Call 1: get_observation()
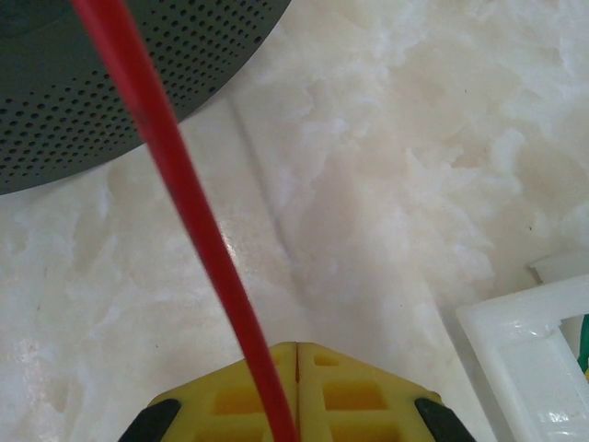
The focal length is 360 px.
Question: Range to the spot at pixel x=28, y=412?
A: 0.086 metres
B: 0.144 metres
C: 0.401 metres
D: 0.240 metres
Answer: B: 0.144 metres

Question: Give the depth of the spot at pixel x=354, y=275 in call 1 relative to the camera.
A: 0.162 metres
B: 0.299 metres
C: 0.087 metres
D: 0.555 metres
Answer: A: 0.162 metres

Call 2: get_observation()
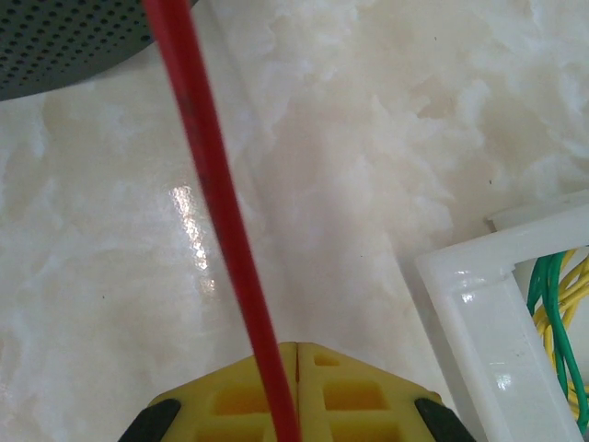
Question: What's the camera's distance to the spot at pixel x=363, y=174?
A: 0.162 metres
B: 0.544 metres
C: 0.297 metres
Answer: A: 0.162 metres

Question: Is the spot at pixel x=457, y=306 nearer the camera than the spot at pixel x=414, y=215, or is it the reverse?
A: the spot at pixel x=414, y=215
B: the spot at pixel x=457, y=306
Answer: B: the spot at pixel x=457, y=306

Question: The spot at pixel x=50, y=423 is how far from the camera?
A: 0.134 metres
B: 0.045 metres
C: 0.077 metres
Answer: A: 0.134 metres

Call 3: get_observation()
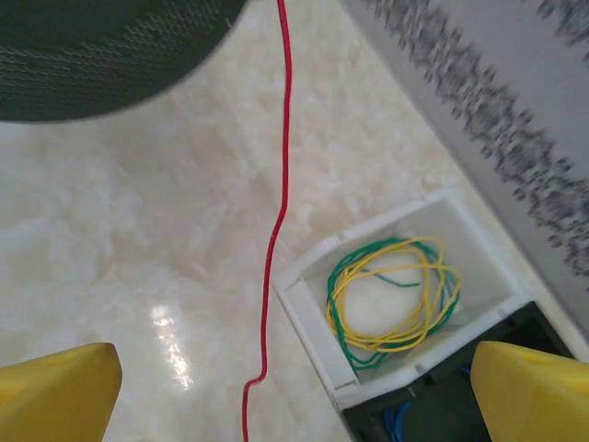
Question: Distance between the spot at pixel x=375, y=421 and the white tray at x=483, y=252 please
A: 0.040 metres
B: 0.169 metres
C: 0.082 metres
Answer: B: 0.169 metres

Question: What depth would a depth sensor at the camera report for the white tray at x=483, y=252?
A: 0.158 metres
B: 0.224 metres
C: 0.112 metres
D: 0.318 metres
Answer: D: 0.318 metres

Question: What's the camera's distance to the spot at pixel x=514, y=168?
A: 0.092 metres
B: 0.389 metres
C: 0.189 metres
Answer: B: 0.389 metres

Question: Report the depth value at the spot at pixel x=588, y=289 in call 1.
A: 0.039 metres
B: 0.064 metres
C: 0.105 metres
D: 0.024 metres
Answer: C: 0.105 metres

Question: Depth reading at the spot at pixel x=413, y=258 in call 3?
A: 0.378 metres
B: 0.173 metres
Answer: A: 0.378 metres

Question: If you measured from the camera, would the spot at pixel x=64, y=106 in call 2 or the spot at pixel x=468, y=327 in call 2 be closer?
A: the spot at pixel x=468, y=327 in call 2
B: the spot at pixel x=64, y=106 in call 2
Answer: A: the spot at pixel x=468, y=327 in call 2

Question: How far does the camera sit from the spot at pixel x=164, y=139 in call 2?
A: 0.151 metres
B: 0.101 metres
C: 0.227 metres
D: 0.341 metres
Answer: A: 0.151 metres

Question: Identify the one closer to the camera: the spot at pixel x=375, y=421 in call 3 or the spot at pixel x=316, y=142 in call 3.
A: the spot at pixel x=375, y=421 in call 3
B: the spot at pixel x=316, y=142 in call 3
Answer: A: the spot at pixel x=375, y=421 in call 3

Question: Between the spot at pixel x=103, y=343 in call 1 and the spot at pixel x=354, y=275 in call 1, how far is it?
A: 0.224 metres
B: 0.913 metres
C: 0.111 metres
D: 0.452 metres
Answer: C: 0.111 metres

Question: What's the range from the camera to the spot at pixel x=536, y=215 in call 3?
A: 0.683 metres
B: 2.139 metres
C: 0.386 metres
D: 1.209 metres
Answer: C: 0.386 metres

